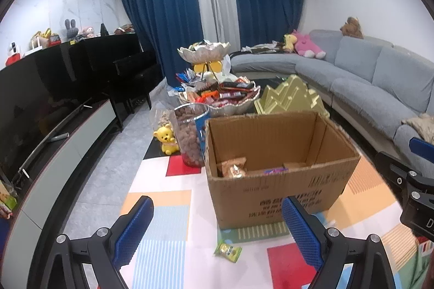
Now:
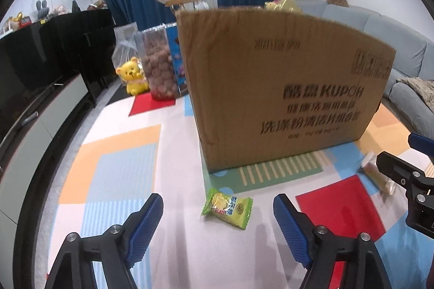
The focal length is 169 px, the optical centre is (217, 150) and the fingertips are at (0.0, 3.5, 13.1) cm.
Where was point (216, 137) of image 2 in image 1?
[224, 218]
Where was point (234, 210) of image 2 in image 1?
[231, 253]
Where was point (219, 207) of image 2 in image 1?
[223, 250]
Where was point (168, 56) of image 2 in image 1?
[197, 139]
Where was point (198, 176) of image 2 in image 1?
[214, 231]
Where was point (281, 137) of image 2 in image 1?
[262, 217]
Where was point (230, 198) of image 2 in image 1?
[229, 246]
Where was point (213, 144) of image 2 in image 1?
[223, 220]
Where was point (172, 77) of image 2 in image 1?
[199, 153]
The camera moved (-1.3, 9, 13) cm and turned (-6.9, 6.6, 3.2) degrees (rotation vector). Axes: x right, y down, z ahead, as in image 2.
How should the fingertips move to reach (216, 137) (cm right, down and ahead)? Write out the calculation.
Match in image 1: (224, 218)
Lens distortion: too large to triangulate
Depth by eye ≈ 14.1 cm
Right of the camera = (x - centre x) · depth / focal length = (216 - 217) · 14.1 / 169 = -0.1 cm
Down from the camera = (y - centre y) · depth / focal length = (137 - 150) · 14.1 / 169 = -1.1 cm
From the fingertips = (right, down, depth) - fingertips = (-0.1, -1.1, 14.1) - (0.0, 3.5, 13.1) = (-0.1, -4.6, 1.0) cm
Between the fingers? no
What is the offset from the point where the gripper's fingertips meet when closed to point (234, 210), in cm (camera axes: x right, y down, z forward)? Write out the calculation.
Match in image 1: (231, 253)
Lens distortion: too large to triangulate
Depth by eye ≈ 13.7 cm
Right of the camera ≈ 1.5 cm
Down from the camera ≈ 5.1 cm
From the fingertips = (right, down, depth) - fingertips = (1.5, 5.1, 13.7) - (0.0, 3.5, 13.1) = (1.5, 1.6, 0.6) cm
Between the fingers? maybe
